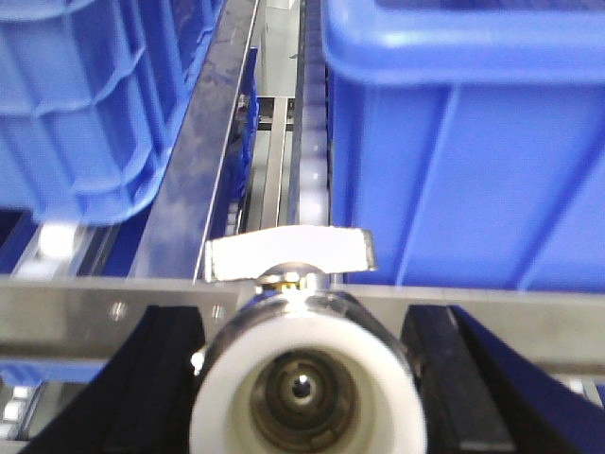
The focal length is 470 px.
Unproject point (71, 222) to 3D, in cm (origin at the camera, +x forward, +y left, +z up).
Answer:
(30.1, 14.7, -0.6)

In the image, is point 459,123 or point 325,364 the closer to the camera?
point 325,364

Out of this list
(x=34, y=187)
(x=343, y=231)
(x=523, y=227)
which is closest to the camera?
(x=343, y=231)

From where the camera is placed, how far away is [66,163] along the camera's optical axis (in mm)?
273

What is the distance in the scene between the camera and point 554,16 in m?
0.156

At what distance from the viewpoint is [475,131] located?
7.66 inches

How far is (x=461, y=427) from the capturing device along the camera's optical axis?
0.240 feet

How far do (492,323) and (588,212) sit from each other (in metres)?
0.082

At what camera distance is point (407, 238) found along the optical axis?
241 mm

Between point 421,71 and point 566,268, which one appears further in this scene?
point 566,268

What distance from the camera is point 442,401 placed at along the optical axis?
79mm

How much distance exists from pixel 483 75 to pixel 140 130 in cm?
21.6

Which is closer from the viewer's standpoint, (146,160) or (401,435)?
(401,435)

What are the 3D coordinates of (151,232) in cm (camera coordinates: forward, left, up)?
(28.7, 9.2, -1.2)

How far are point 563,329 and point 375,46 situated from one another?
0.704ft

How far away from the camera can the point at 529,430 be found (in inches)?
2.81

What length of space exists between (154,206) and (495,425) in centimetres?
26.1

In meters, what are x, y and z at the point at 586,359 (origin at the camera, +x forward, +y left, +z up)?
(0.286, -0.171, -0.089)

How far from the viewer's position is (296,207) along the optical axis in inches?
12.53

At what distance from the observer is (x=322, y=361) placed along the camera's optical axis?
10.5cm

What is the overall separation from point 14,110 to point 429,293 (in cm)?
24.2

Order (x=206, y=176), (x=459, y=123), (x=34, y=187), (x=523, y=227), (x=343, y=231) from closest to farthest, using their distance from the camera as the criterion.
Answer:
(x=343, y=231), (x=459, y=123), (x=523, y=227), (x=34, y=187), (x=206, y=176)

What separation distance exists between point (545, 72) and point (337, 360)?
0.124 m
